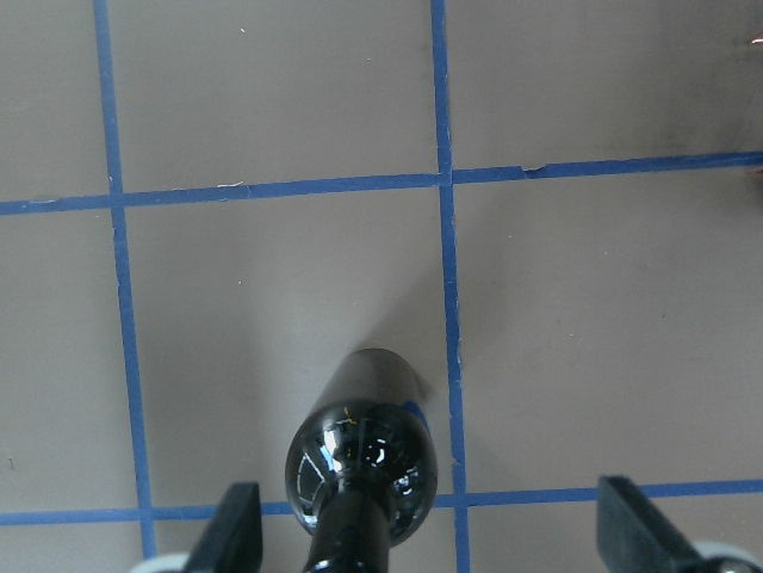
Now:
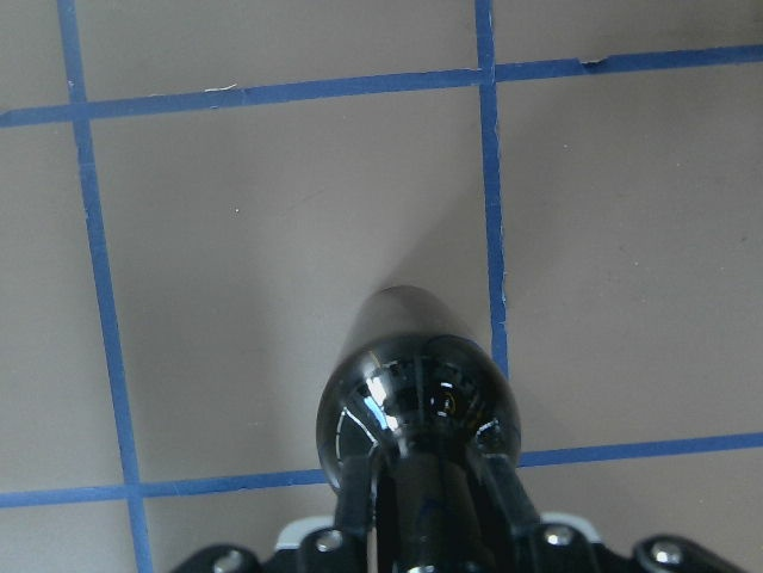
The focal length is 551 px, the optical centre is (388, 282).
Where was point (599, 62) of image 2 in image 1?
[537, 169]
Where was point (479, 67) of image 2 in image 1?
[439, 172]
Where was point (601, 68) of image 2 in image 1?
[540, 174]
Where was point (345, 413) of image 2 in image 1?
[305, 457]
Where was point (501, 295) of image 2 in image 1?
[457, 358]
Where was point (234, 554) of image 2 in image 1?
on the gripper
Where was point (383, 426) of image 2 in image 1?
[330, 468]
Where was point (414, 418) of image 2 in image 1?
[353, 465]
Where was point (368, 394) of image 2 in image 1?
[323, 444]
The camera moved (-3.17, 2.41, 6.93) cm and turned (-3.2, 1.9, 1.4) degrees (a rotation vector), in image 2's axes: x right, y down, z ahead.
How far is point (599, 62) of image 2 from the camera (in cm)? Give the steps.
Match in image 1: (537, 169)
Lens distortion: small
Corrected for the turn = (537, 169) rotated by (3.2, -1.9, -1.4) degrees = (516, 134)
Disparity in x = 516 - 599 = -83 px
Pixels from centre = 516 - 388 = 128 px
Depth = (focal length * move right - pixels from centre * move ahead) / disparity = (551 * (-3.17) - 128 * 6.93) / (-83) = (-1746.67 - 887.04) / (-83) = -2633.71 / (-83) = 31.7 cm
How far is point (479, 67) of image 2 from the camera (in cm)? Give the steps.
Match in image 1: (439, 172)
Lens distortion: small
Corrected for the turn = (439, 172) rotated by (3.2, -1.9, -1.4) degrees = (418, 139)
Disparity in y = 139 - 67 = 72 px
Pixels from centre = 139 - 282 = -143 px
Depth = (focal length * move down - pixels from centre * move ahead) / disparity = (551 * 2.41 - (-143) * 6.93) / 72 = (1327.91 - (-990.99)) / 72 = 2318.9 / 72 = 32.2 cm
